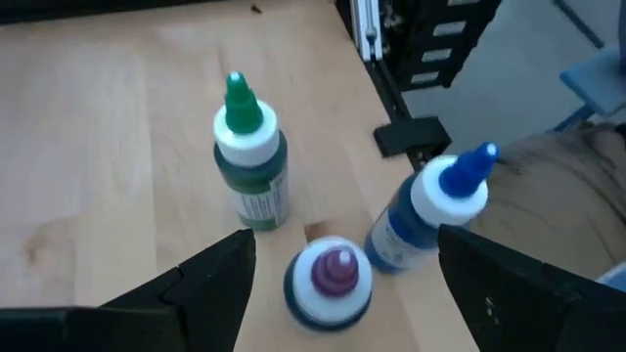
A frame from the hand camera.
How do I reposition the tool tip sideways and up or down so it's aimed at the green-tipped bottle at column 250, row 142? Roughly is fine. Left by 3 cm, then up by 3 cm
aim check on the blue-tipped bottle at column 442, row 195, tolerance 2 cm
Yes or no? No
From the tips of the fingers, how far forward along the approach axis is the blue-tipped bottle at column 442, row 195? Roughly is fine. Roughly 1 cm
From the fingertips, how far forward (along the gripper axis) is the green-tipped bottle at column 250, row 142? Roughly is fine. Roughly 2 cm
